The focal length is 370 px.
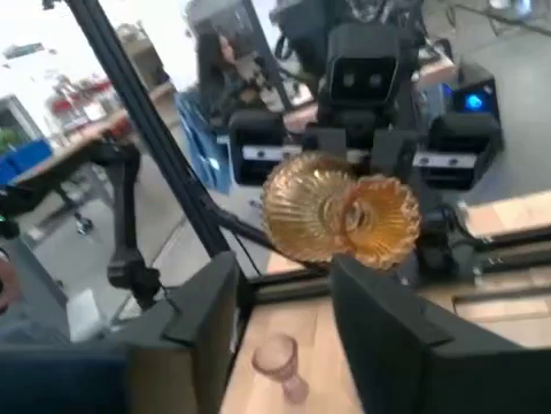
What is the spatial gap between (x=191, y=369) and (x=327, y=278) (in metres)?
0.675

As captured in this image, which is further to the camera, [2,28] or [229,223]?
[2,28]

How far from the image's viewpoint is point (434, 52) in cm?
183.5

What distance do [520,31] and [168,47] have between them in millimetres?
4025

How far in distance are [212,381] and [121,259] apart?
0.797m

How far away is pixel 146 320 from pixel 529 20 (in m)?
5.686

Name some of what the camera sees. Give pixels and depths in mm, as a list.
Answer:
- amber holder (339, 213): 192 mm

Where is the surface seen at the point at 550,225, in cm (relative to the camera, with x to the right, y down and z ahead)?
(43.2, 3.0, 61.2)

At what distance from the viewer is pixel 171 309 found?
0.069 meters

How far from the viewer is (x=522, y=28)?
4.381m

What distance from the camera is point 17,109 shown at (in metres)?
4.009

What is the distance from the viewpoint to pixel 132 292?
825 mm

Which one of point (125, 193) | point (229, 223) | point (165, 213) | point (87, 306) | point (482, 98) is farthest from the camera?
point (165, 213)

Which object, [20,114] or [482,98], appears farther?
[20,114]

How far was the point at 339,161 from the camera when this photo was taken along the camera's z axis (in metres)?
0.214

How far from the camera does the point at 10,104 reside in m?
3.958

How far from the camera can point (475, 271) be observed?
23.41 inches

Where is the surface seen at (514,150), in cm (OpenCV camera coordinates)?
(154.0, -36.7, 249.3)
